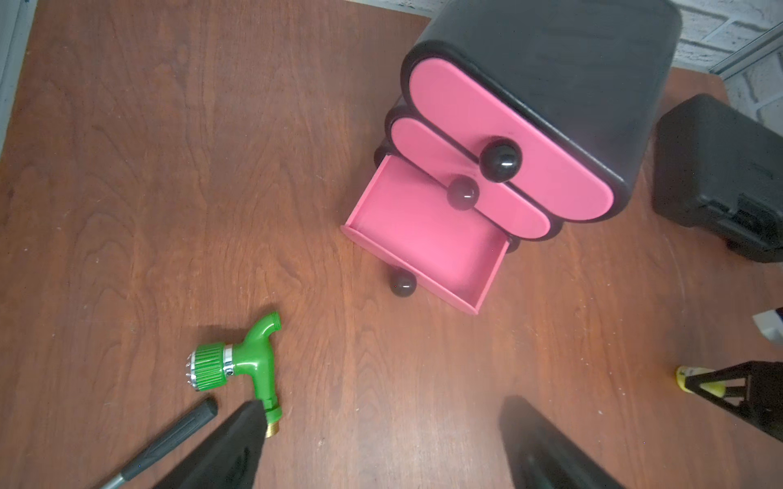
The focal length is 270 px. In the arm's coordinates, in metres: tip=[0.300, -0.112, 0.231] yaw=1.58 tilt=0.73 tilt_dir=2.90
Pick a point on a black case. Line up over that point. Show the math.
Black case: at (572, 60)
Going straight down, the gripper lands at: (344, 346)
Gap right in the image ≈ 0.147 m
Gap up in the image ≈ 0.200 m
Image right, in the arm's axes = (cos(yaw), sin(yaw)) = (cos(1.58), sin(1.58)) = (-0.009, 1.000)
Image up, in the arm's axes = (-sin(yaw), cos(yaw)) = (-1.000, -0.009)
Move = gap right · image right + gap up · image up = 0.147 · (-0.009, 1.000) + 0.200 · (-1.000, -0.009) = (-0.201, 0.145) m
Goal = tip + move = (0.300, -0.112) + (-0.201, 0.145) = (0.099, 0.033) m
Length of the move = √((-0.201)² + 0.145²) = 0.248 m
Already lined up (within 0.02 m)? 0.248 ≥ 0.02, so no
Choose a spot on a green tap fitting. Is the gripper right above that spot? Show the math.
Green tap fitting: at (218, 360)
Going straight down, the gripper lands at: (344, 346)
Gap right in the image ≈ -0.115 m
Gap up in the image ≈ -0.005 m
Image right, in the arm's axes = (cos(yaw), sin(yaw)) = (cos(1.58), sin(1.58)) = (-0.009, 1.000)
Image up, in the arm's axes = (-sin(yaw), cos(yaw)) = (-1.000, -0.009)
Move = gap right · image right + gap up · image up = -0.115 · (-0.009, 1.000) + (-0.005) · (-1.000, -0.009) = (0.006, -0.115) m
Goal = tip + move = (0.300, -0.112) + (0.006, -0.115) = (0.306, -0.227) m
Length of the move = √(0.006² + (-0.115)²) = 0.115 m
Lined up (within 0.02 m)? 0.115 ≥ 0.02, so no
